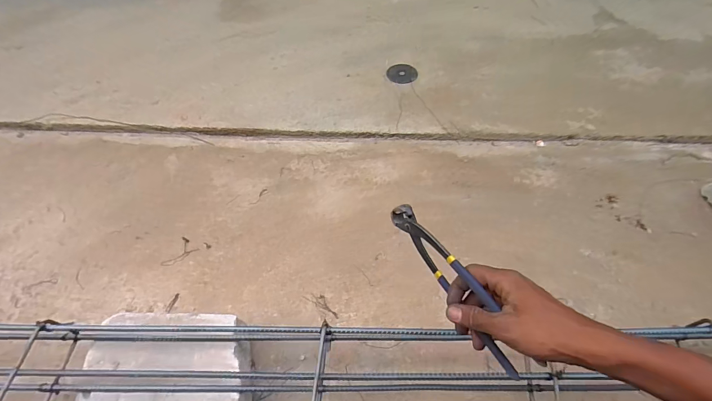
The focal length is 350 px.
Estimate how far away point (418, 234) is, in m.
0.374
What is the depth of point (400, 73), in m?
1.019
